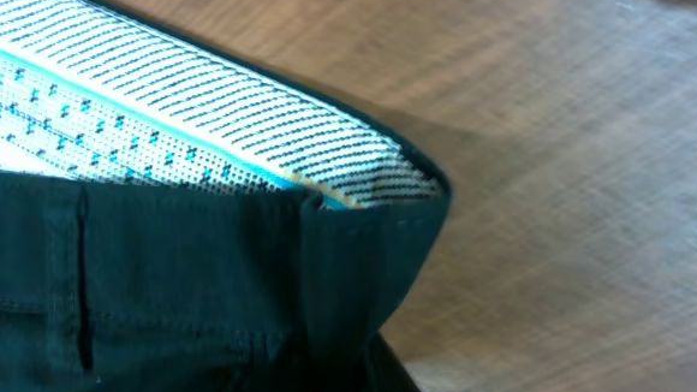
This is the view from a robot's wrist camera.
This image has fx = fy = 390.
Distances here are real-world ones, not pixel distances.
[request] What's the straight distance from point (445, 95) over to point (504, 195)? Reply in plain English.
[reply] The distance separating point (445, 95) and point (504, 195) is roughly 1.0 in.
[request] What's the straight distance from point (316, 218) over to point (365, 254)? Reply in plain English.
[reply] The distance separating point (316, 218) and point (365, 254) is roughly 0.6 in.
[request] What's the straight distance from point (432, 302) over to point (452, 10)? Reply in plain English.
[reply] The distance separating point (432, 302) and point (452, 10) is roughly 2.6 in.
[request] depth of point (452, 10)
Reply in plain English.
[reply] The z-distance from the camera to point (452, 10) is 3.2 in.
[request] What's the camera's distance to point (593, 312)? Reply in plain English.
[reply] The scene depth at point (593, 312) is 3.4 in.
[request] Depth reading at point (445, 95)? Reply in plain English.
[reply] In this image, the depth of point (445, 95) is roughly 3.4 in.
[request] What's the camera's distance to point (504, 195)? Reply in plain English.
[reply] Point (504, 195) lies at roughly 3.4 in from the camera.
